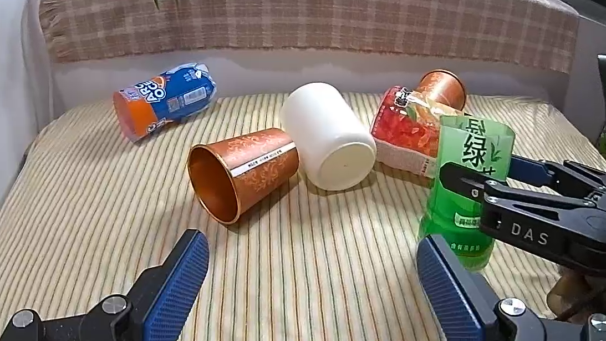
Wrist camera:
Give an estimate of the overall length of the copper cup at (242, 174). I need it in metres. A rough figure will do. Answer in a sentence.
The maximum extent of the copper cup at (242, 174) is roughly 0.10 m.

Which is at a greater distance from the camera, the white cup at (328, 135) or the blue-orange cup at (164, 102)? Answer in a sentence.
Out of the white cup at (328, 135) and the blue-orange cup at (164, 102), the one further from the camera is the blue-orange cup.

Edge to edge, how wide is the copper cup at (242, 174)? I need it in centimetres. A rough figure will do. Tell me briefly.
The width of the copper cup at (242, 174) is 6 cm.

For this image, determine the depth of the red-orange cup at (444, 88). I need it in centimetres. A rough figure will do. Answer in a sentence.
The camera sees the red-orange cup at (444, 88) at a depth of 40 cm.

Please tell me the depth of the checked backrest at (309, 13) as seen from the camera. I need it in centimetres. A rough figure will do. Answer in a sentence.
The range from the camera to the checked backrest at (309, 13) is 44 cm.

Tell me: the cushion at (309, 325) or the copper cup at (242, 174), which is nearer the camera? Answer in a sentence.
In the depth comparison of the cushion at (309, 325) and the copper cup at (242, 174), the closer one is the cushion.

